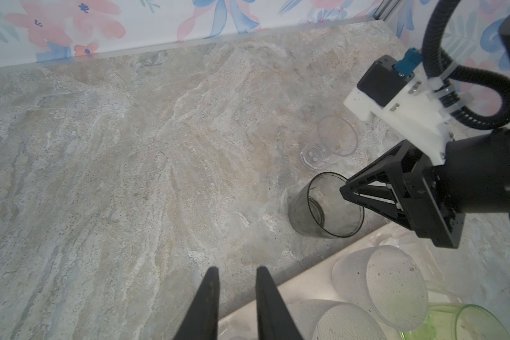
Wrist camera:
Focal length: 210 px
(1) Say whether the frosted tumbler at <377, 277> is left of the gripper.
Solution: Nope.
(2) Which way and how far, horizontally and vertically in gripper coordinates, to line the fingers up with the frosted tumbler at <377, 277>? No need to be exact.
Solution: 0.15 m to the right, then 0.12 m down.
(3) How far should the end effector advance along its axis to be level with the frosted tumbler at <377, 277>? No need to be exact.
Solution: Around 0.08 m.
